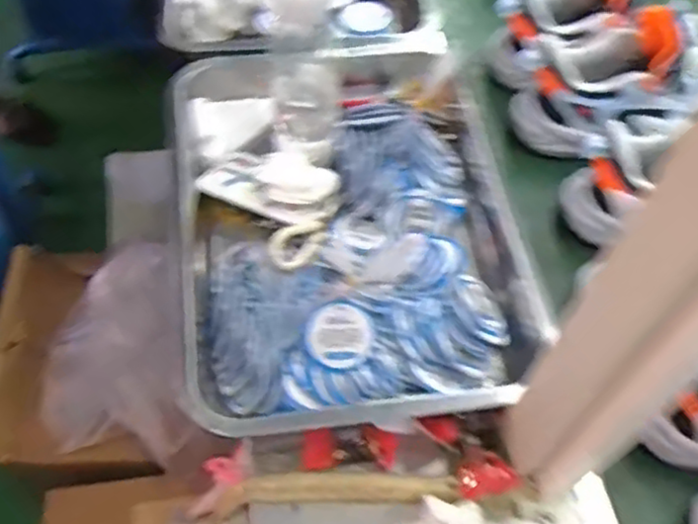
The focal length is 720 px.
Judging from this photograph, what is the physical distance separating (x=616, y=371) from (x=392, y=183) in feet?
0.928

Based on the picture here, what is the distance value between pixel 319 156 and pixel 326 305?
169mm

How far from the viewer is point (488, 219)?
0.616 meters

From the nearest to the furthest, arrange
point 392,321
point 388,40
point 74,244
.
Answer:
point 392,321
point 388,40
point 74,244

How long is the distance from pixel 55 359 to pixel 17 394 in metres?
0.065

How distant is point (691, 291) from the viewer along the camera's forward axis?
280mm

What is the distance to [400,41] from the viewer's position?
659 mm

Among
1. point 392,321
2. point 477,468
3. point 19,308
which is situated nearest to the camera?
point 477,468

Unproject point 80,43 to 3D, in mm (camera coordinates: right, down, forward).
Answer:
(-595, -486, 1599)

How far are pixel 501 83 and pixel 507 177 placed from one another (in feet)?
0.344

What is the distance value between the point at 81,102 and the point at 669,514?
1555 millimetres

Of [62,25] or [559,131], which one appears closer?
[559,131]

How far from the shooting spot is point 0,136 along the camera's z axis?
5.051 feet

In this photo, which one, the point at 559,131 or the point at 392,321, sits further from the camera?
the point at 559,131

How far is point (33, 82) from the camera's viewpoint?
65.21 inches

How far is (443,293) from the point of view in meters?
0.532

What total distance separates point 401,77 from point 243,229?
21.6cm

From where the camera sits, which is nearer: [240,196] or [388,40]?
[240,196]

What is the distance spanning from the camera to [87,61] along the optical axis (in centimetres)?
163.7

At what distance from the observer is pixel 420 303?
53.1 centimetres

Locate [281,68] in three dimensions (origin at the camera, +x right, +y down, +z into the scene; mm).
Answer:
(-58, -165, 614)

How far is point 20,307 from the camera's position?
1.022m

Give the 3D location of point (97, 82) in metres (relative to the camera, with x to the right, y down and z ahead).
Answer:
(-0.580, -0.414, 1.664)
